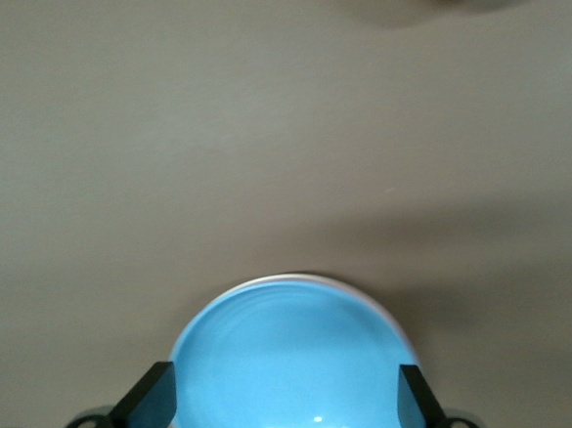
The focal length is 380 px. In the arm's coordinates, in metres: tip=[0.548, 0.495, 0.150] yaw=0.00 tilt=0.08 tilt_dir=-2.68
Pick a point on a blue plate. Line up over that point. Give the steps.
Blue plate: at (287, 362)
Where the gripper would land: (312, 287)
Error right in the image ≈ -0.022 m
Error up in the image ≈ -0.069 m
Image right, in the arm's axes = (cos(yaw), sin(yaw)) = (cos(0.00), sin(0.00)) = (1.000, 0.000)
Image up, in the arm's axes = (-sin(yaw), cos(yaw)) = (0.000, 1.000)
Move = error right × image right + error up × image up = -0.022 × (1.000, 0.000) + (-0.069) × (0.000, 1.000) = (-0.022, -0.069) m
Goal = tip + move = (0.548, 0.495) + (-0.022, -0.069) = (0.526, 0.426) m
Distance to move = √((-0.022)² + (-0.069)²) = 0.072 m
Lined up before the move (within 0.02 m)? 0.072 ≥ 0.02, so no
